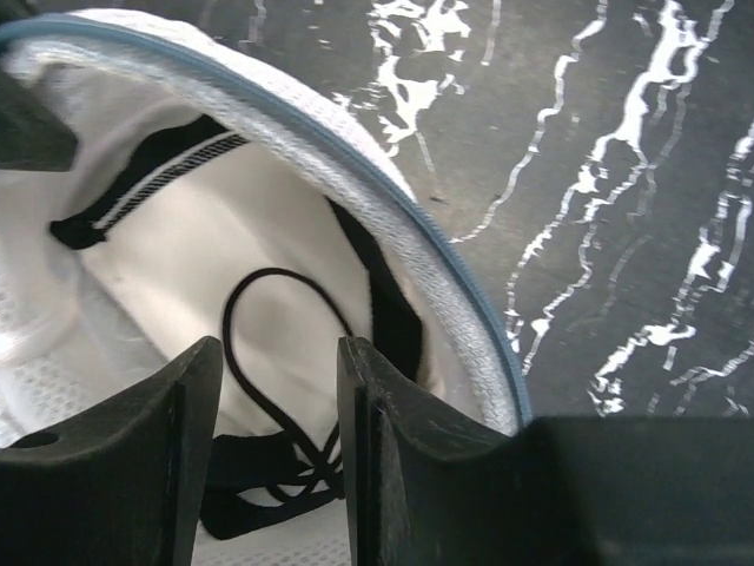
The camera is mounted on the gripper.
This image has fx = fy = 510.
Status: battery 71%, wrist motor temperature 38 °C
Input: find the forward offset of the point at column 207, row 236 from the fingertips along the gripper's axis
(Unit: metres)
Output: 0.063
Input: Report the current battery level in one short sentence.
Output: The battery is at 71%.
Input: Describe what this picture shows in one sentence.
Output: Dark gripper fingers reach over a pale, blue-rimmed container holding an off-white item with black bands and a black cord, on a black surface with white marble-like veins.
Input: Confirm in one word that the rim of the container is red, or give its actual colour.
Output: Blue
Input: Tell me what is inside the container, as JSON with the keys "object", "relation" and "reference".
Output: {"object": "off-white item with black bands and a cord", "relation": "in", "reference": "pale container"}
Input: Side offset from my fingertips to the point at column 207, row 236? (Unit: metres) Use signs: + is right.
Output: -0.029
